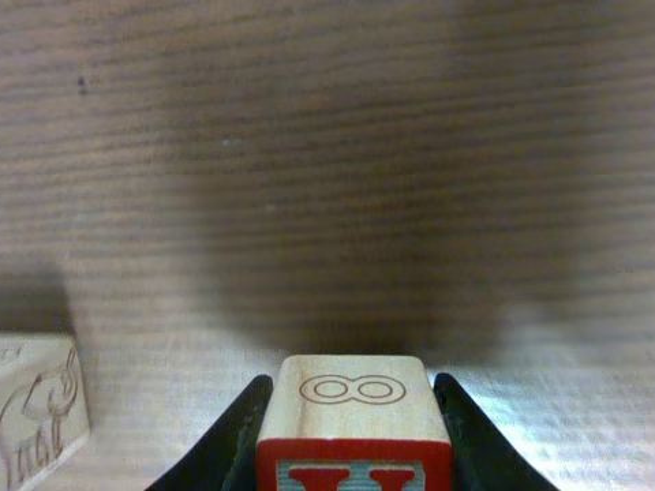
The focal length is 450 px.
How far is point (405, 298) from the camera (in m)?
0.104
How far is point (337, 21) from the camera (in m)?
0.094
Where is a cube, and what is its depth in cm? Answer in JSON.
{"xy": [354, 435], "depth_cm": 6.9}
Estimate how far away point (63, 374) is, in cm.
11.3
